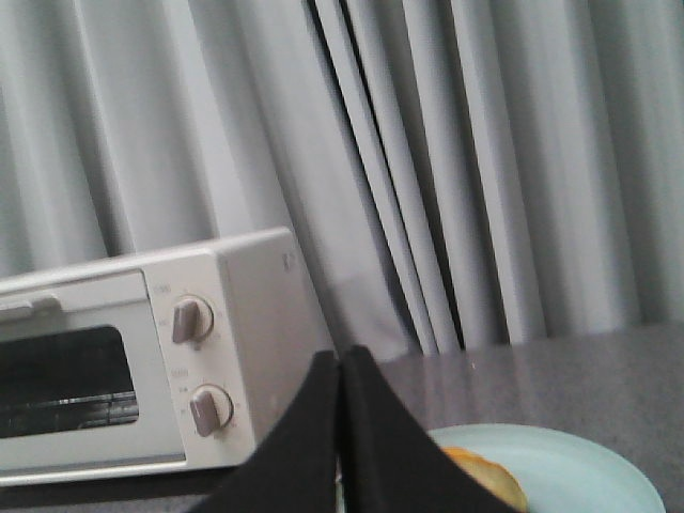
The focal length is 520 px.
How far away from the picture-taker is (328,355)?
0.110m

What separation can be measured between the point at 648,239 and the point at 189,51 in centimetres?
64.1

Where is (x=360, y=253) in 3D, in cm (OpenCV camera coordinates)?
(2.1, 1.2, 73.1)

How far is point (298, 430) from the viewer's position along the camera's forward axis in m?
0.080

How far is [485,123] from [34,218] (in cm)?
67.1

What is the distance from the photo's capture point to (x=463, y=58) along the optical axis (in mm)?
666

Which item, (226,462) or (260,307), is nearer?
(226,462)

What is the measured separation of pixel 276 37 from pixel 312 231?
10.72 inches

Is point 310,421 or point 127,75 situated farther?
point 127,75

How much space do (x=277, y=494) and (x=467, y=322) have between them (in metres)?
0.665

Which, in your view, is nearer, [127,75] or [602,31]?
[602,31]

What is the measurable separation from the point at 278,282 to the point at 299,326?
0.068 m

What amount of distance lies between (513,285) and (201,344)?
1.391ft

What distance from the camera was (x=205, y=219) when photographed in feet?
2.573

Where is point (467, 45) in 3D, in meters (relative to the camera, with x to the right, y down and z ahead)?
(0.152, -0.250, 0.659)

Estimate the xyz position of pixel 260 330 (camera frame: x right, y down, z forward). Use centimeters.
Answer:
(-7.4, 7.4, 45.1)

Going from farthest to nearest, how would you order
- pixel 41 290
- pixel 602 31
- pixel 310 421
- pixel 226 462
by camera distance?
pixel 602 31 > pixel 41 290 > pixel 226 462 > pixel 310 421

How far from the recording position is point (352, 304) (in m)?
0.747

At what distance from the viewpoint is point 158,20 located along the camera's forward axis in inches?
29.22

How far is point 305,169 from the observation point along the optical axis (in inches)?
29.03

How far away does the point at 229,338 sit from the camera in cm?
40.5

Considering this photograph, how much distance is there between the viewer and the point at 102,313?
432 millimetres

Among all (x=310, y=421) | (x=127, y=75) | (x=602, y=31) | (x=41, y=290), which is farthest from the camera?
(x=127, y=75)
